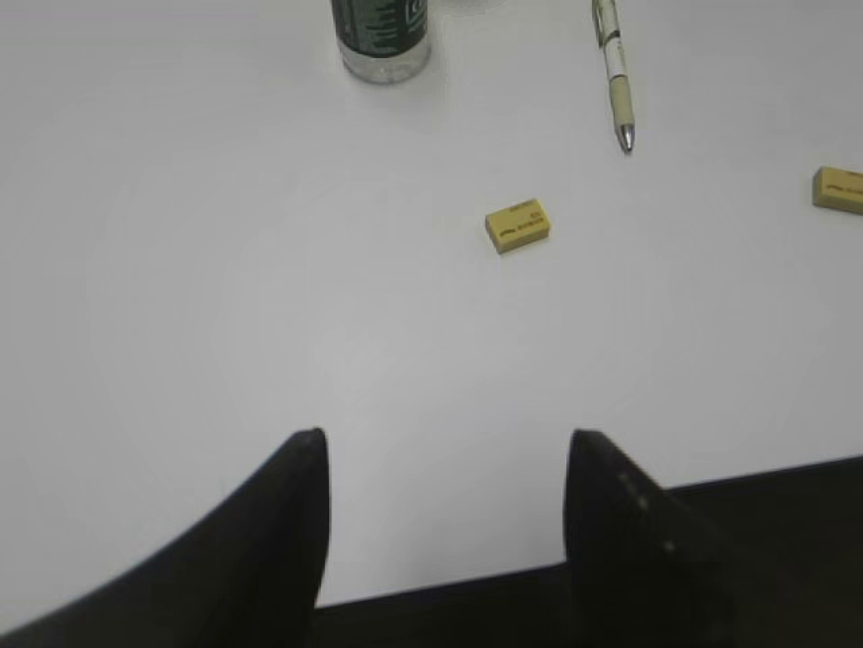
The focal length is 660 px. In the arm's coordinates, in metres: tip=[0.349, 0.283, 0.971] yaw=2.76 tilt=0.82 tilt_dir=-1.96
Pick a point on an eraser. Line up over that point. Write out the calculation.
Eraser: at (519, 227)
Spot straight below the gripper: (432, 573)
Gap right in the picture ≈ 0.047 m
Gap up in the picture ≈ 0.178 m
Picture right, in the arm's axes = (cos(yaw), sin(yaw)) = (cos(2.76), sin(2.76)) = (-0.928, 0.372)
Picture up, in the arm's axes = (-sin(yaw), cos(yaw)) = (-0.372, -0.928)
Move = gap right * picture right + gap up * picture up = 0.047 * (-0.928, 0.372) + 0.178 * (-0.372, -0.928) = (-0.110, -0.148) m
Target = tip + move = (0.349, 0.283) + (-0.110, -0.148) = (0.239, 0.135) m
Length of the move = sqrt((-0.110)^2 + (-0.148)^2) = 0.184 m
Already lined up (within 0.02 m)? 0.184 >= 0.02, so no
